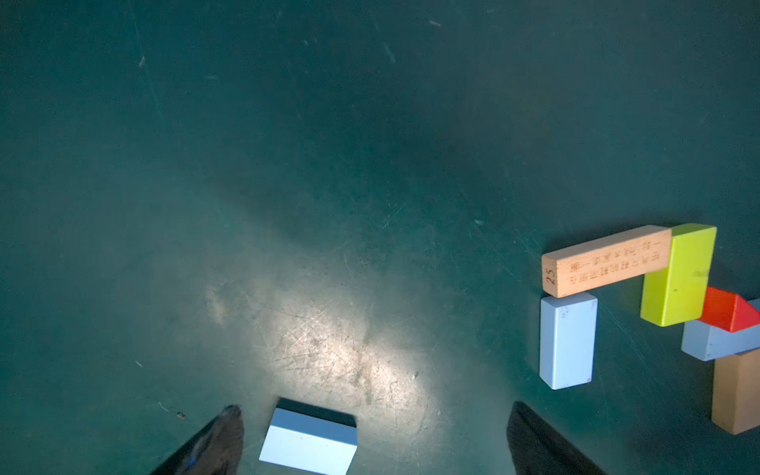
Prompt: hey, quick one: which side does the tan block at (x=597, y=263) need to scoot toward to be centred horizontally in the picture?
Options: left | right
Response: left

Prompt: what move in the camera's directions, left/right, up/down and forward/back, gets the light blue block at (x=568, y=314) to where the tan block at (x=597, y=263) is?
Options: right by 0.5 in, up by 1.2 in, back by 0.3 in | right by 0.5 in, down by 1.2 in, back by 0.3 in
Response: right by 0.5 in, up by 1.2 in, back by 0.3 in

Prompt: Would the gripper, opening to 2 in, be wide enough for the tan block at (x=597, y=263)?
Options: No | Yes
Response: Yes

